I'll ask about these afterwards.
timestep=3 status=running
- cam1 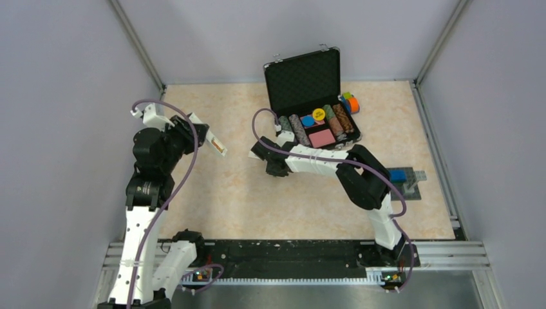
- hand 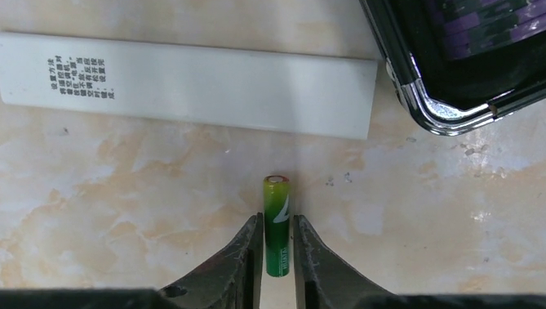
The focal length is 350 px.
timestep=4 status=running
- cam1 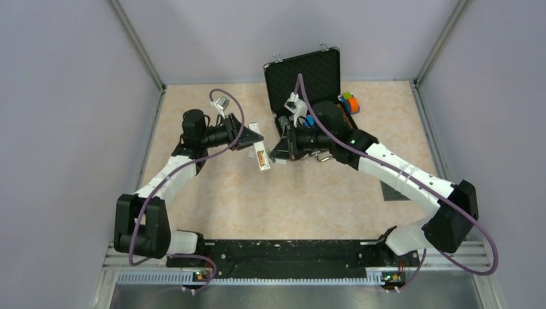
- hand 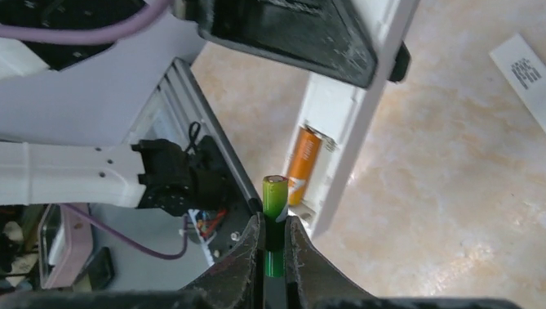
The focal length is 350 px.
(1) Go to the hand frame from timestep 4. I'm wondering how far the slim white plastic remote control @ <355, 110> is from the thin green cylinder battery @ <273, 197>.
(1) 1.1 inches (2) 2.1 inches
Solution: (2)
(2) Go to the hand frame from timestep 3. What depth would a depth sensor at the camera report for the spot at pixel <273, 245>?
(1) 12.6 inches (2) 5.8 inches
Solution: (2)
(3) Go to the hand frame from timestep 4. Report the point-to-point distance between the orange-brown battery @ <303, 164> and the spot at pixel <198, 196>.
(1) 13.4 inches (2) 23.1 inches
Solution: (1)
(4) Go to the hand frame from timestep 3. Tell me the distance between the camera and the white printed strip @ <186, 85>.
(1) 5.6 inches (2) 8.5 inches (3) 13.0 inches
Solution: (1)
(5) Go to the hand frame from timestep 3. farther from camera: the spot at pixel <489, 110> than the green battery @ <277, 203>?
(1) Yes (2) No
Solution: (2)
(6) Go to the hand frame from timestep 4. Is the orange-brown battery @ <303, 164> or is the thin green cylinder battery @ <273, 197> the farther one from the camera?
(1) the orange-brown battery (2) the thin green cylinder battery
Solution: (1)
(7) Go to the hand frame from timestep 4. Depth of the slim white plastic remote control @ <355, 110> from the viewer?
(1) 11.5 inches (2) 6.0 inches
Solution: (2)
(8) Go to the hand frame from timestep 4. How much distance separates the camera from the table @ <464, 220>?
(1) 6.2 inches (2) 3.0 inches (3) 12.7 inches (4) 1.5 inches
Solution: (3)
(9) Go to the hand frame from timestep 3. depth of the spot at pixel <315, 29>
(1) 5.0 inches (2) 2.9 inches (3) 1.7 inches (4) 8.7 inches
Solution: (1)
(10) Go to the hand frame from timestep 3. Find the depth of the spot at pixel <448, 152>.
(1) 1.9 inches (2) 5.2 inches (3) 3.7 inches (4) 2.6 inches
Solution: (2)
